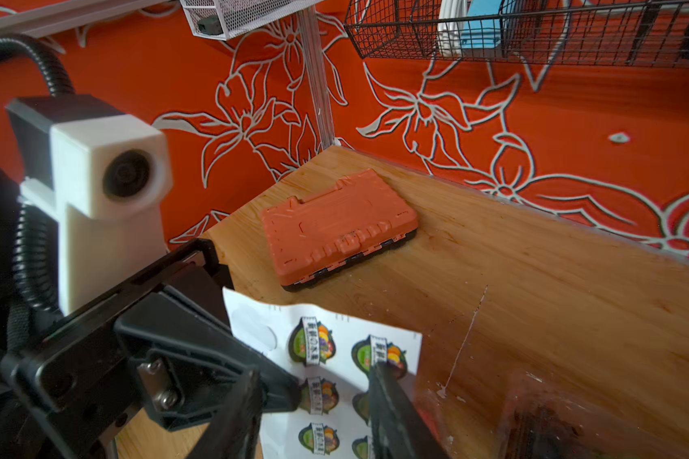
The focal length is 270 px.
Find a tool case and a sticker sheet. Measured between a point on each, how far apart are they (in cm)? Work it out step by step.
Tool case: at (336, 230), depth ≈ 49.5 cm
Sticker sheet: at (281, 433), depth ≈ 12.0 cm
Offset across the image ≈ 9.1 cm
Depth offset = 49.5 − 12.0 = 37.5 cm
Total distance = √(offset across the image² + depth offset²) = √(9.1² + 37.5²) = 38.6 cm
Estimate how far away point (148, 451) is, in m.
0.353
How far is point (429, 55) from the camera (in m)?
0.410
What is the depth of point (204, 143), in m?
0.654
